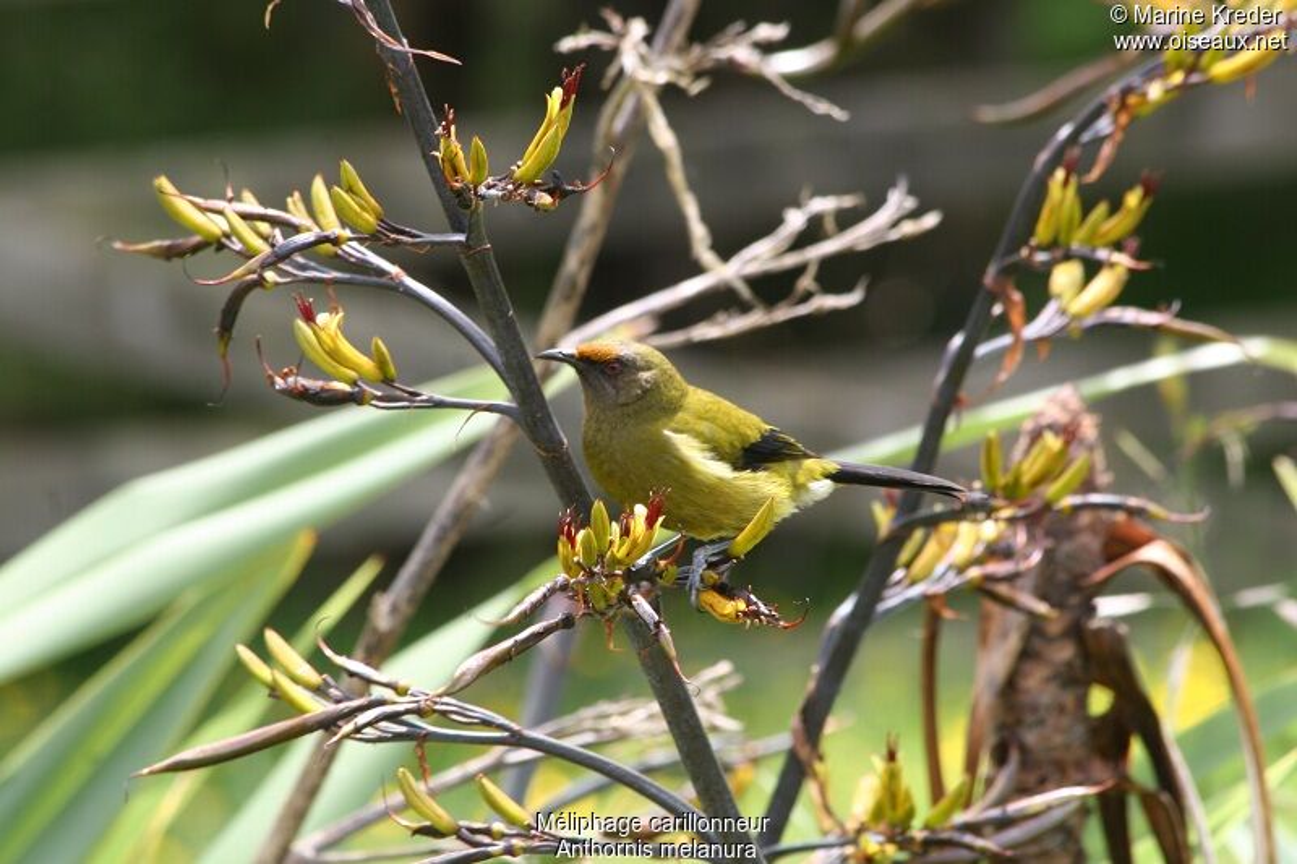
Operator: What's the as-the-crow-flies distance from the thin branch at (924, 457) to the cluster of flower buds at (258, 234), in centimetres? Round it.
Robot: 31cm.
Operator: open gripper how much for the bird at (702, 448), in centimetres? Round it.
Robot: 6cm.
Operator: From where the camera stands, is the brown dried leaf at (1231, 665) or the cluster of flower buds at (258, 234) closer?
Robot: The cluster of flower buds.
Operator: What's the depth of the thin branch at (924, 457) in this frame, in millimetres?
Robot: 1079mm.
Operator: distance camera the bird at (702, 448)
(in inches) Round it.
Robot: 45in.
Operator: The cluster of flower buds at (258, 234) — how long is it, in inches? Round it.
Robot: 4in.
